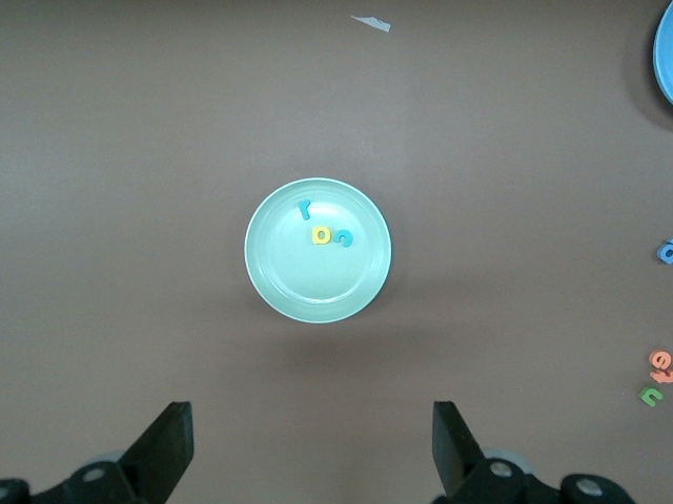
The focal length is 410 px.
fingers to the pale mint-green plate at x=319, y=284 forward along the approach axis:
41.0cm.
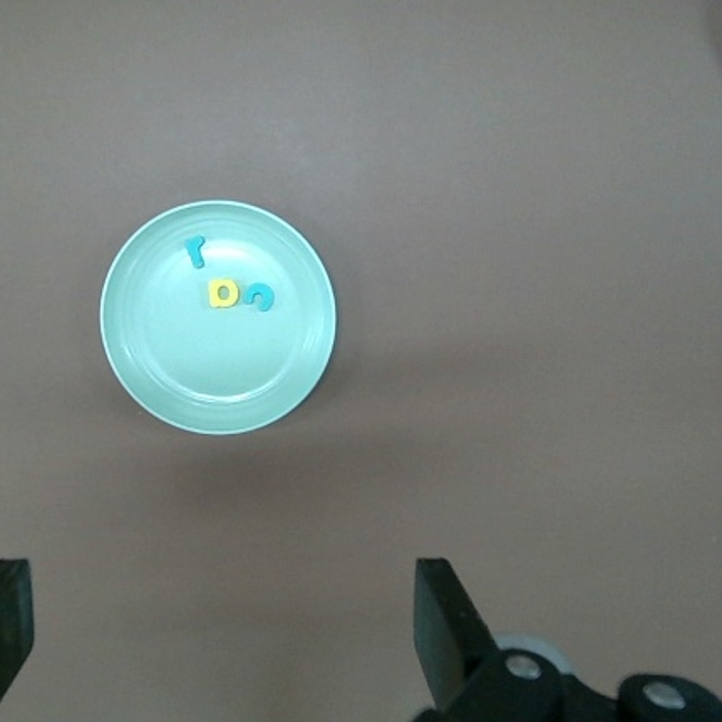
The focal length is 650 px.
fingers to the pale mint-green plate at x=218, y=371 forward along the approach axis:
40.4cm.
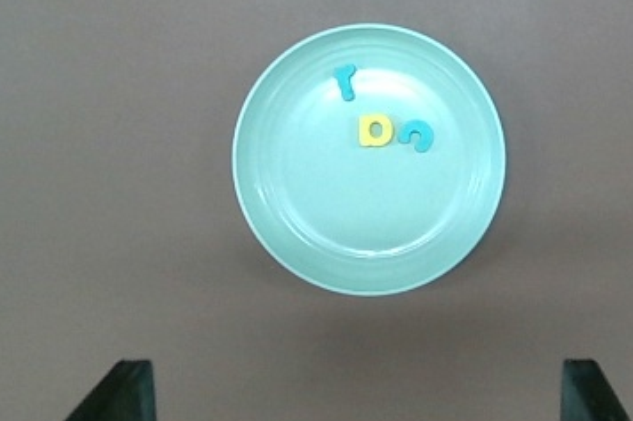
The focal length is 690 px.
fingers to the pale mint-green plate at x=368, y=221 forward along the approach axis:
35.1cm.
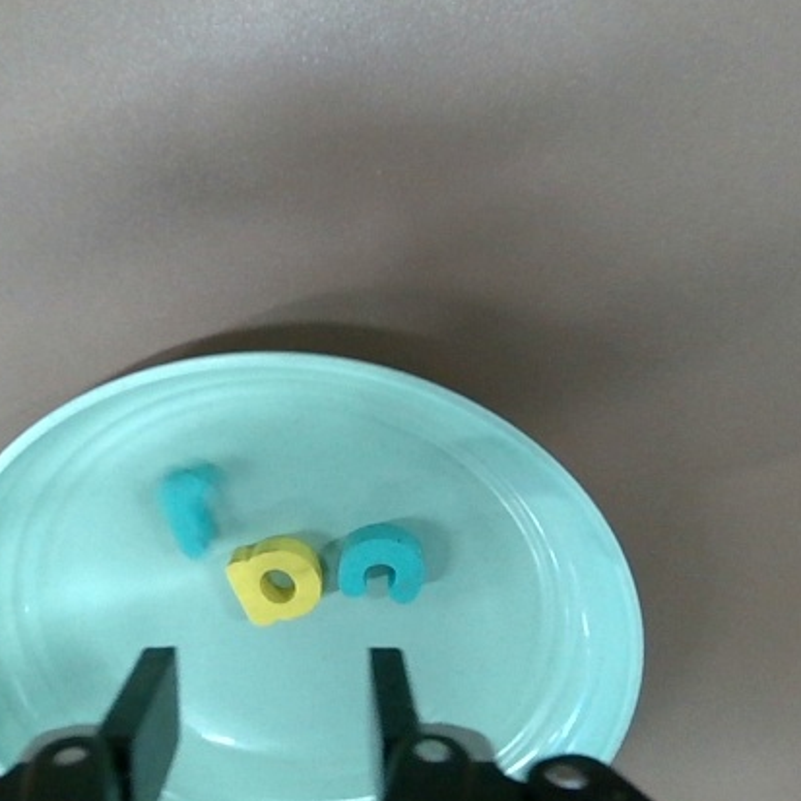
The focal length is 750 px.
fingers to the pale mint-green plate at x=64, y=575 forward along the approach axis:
5.9cm.
